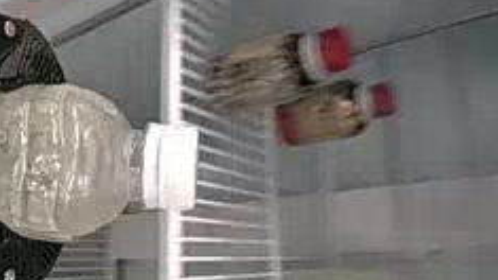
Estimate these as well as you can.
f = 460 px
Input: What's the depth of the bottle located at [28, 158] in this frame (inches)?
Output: Roughly 5.6 in.
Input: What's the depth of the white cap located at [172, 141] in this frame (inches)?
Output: Roughly 6.1 in.
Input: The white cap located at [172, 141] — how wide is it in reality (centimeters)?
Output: roughly 1.8 cm
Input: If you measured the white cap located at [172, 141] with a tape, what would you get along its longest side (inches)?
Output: Looks like 1.1 in.
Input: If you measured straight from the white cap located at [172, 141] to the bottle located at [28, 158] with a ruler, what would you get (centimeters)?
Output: About 4.5 cm, straight-line.
